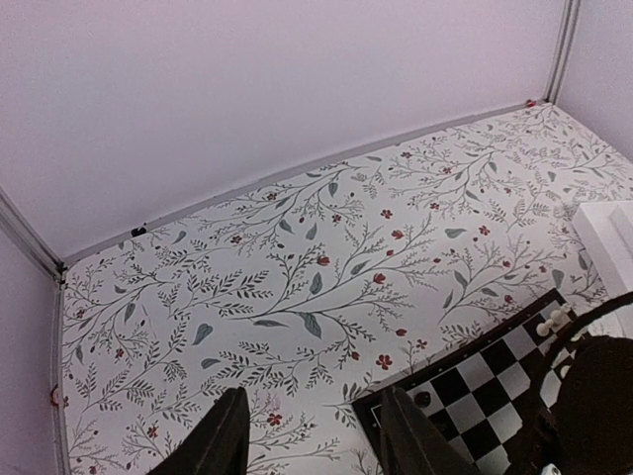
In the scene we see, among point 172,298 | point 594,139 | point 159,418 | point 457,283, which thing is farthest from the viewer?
point 594,139

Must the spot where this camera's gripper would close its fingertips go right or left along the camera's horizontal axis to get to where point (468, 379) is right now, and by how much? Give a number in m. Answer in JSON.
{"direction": "right", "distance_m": 0.154}

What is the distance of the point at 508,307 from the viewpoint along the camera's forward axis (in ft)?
1.154

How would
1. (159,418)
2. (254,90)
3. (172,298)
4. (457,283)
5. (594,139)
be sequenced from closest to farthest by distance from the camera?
(159,418), (457,283), (172,298), (254,90), (594,139)

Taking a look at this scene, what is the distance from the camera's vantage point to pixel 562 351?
0.945ft

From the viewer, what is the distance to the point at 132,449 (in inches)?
11.00

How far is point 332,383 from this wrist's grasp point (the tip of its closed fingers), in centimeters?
25.1

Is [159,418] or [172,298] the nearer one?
[159,418]

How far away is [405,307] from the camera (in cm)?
37.1

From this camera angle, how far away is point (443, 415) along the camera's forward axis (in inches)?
10.72

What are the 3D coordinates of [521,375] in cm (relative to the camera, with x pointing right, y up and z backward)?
(21.5, -14.7, -28.2)

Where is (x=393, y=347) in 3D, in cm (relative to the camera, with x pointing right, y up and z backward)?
(8.5, -12.3, -34.1)

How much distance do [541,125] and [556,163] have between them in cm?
14.2

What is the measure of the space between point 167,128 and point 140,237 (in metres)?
0.176

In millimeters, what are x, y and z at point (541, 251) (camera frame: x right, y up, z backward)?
(316, -26, -396)

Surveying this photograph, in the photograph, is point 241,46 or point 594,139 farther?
point 594,139

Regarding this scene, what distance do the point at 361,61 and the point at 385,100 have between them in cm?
9.4

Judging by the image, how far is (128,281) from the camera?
0.431 meters

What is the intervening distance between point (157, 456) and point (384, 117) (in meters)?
0.608

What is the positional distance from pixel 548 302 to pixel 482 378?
5.28 inches

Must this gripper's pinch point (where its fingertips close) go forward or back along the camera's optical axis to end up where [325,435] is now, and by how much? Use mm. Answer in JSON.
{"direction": "forward", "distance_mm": 194}

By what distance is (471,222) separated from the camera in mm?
443

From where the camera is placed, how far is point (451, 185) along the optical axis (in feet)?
1.621

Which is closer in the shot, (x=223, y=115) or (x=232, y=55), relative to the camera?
(x=232, y=55)

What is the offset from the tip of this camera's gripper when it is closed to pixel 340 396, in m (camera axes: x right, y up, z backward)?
(0.027, -0.112, -0.219)

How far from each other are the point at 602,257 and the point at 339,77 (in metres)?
0.472

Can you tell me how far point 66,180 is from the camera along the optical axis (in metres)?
0.408
